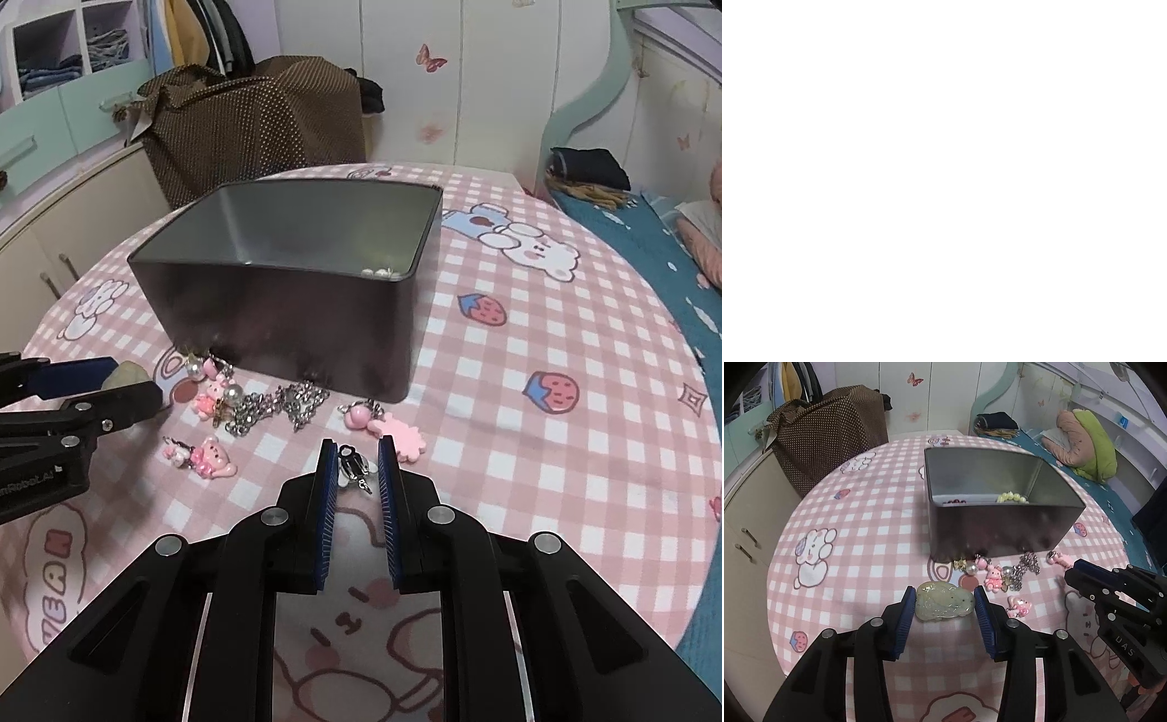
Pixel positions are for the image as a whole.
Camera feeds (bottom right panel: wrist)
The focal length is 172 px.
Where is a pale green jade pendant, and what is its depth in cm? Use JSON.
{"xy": [942, 603], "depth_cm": 12.0}
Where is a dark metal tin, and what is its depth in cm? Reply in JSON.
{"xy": [1001, 525], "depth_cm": 12.3}
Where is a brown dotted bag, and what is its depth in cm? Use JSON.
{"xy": [831, 431], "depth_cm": 46.5}
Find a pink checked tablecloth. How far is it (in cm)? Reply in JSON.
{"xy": [868, 517], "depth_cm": 18.5}
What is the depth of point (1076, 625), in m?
0.12
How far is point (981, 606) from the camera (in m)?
0.10
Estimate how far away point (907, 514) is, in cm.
18.9
